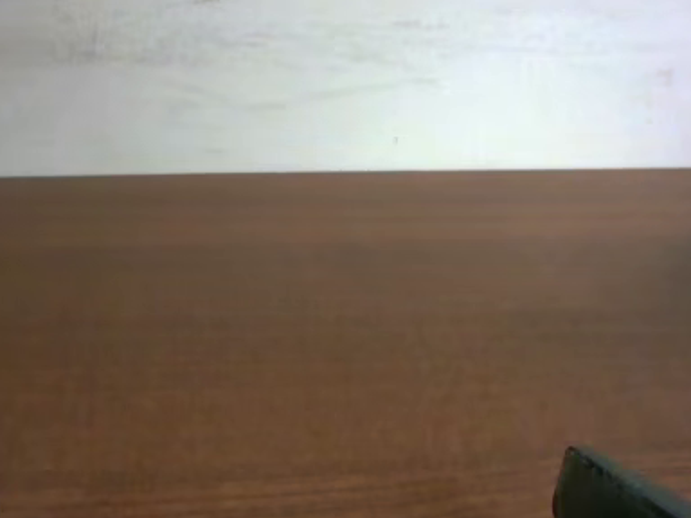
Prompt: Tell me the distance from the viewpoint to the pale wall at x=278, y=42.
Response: 21.8 in

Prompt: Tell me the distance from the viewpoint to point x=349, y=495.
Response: 11.2 in

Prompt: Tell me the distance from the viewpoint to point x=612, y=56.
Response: 23.7 in

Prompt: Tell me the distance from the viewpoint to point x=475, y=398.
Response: 13.7 in

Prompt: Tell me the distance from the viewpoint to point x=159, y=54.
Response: 21.4 in

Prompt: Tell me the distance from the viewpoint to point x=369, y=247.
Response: 19.4 in

